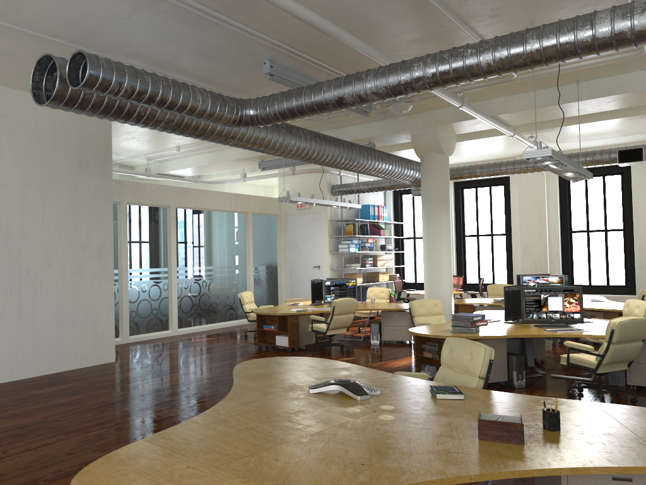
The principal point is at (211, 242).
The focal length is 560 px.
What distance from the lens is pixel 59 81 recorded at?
540 cm

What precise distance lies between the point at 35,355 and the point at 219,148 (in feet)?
22.9

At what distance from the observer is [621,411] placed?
11.9ft

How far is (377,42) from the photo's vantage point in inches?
276

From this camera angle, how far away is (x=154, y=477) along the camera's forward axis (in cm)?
268

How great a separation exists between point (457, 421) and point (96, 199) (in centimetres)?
736

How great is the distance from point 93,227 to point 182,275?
13.7 feet

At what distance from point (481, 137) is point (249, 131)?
7192 mm

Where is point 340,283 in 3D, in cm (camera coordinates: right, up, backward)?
(268, -84, -1161)

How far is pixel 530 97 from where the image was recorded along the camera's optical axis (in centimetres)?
927

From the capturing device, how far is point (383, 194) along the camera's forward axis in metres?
18.1

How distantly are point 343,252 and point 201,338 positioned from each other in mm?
5081

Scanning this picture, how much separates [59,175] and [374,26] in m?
5.29

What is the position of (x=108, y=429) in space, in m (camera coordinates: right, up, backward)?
(-1.09, -1.97, -5.90)

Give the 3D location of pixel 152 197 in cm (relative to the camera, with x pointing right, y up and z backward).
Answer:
(-134, 101, -1269)

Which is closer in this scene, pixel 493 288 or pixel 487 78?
pixel 487 78

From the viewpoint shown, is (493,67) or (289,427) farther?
(493,67)

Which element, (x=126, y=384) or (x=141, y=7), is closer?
(x=141, y=7)

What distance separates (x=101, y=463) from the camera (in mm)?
2872

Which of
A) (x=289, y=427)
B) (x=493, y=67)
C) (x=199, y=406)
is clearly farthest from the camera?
(x=199, y=406)

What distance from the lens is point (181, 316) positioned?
13358mm

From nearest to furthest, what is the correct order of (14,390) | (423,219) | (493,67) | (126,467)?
1. (126,467)
2. (493,67)
3. (14,390)
4. (423,219)

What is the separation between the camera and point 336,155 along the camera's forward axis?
30.8 ft
